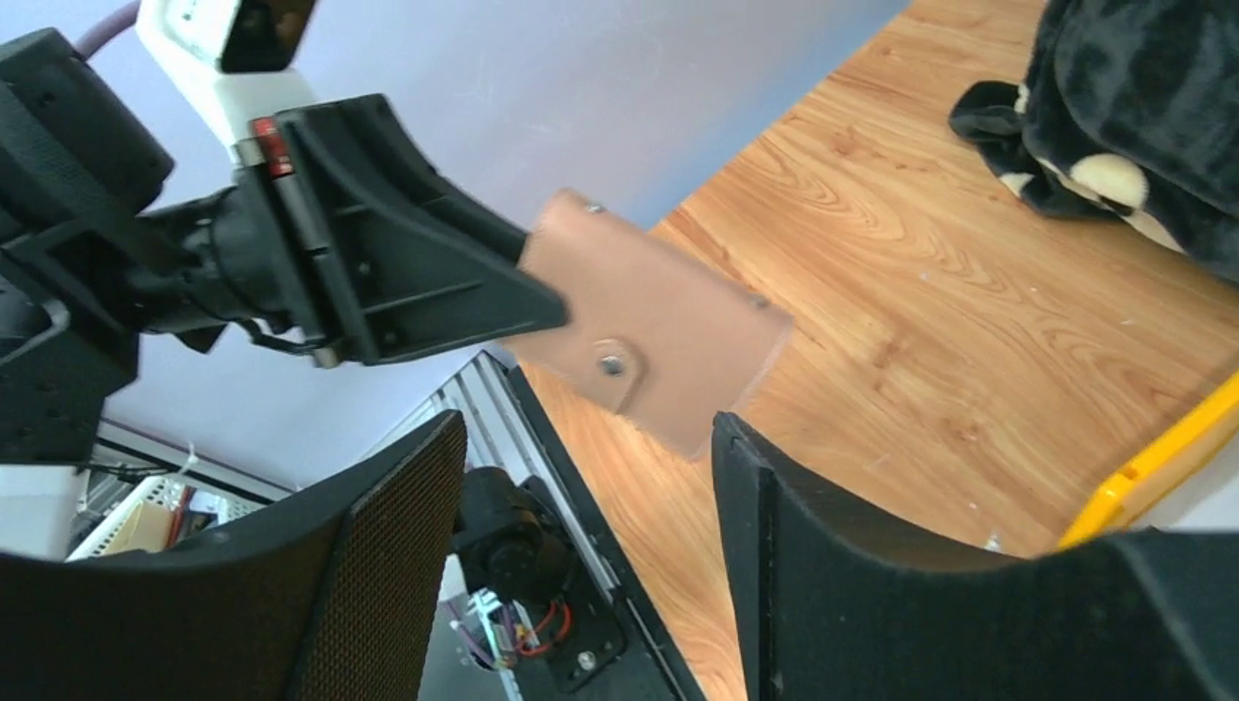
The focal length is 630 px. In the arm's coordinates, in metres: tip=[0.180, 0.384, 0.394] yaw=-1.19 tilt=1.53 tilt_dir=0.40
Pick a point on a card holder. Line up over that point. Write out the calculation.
Card holder: pixel (668, 343)
Where the gripper would land: (877, 685)
Gap right in the picture ≈ -0.006 m
Gap up in the picture ≈ 0.076 m
Picture right, in the arm's axes = (cos(yaw), sin(yaw)) = (cos(-1.19), sin(-1.19)) = (0.372, -0.928)
Picture up, in the arm's axes = (-sin(yaw), cos(yaw)) = (0.928, 0.372)
Move = gap right · picture right + gap up · picture up = -0.006 · (0.372, -0.928) + 0.076 · (0.928, 0.372) = (0.068, 0.034) m
New position = tip + move = (0.180, 0.384) + (0.068, 0.034) = (0.248, 0.418) m
Distance to move = √(0.068² + 0.034²) = 0.076 m
Lined up already (within 0.02 m)? 0.076 ≥ 0.02, so no
